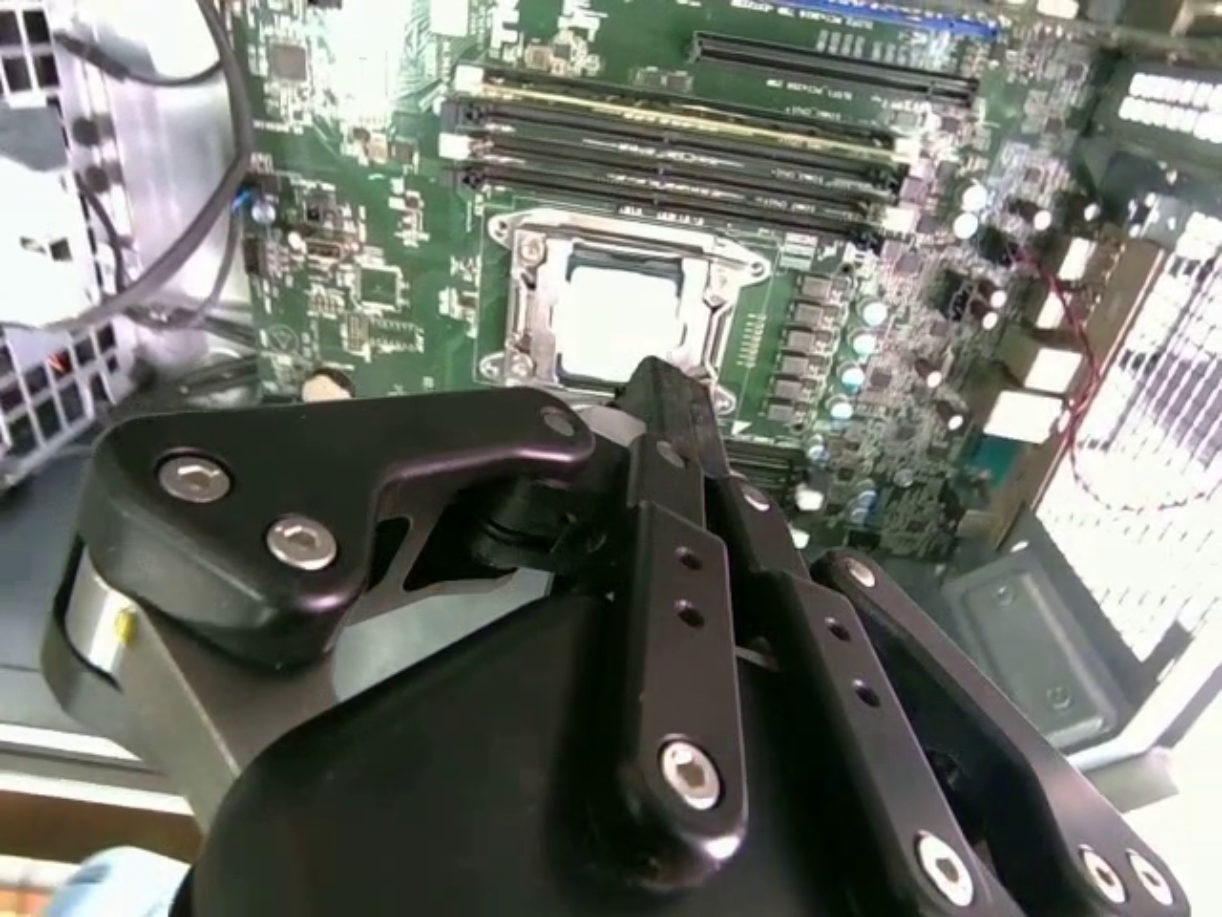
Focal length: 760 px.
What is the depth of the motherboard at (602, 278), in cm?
27.7
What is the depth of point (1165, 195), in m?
0.233
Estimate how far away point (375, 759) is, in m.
0.062
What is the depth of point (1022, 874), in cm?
8.3
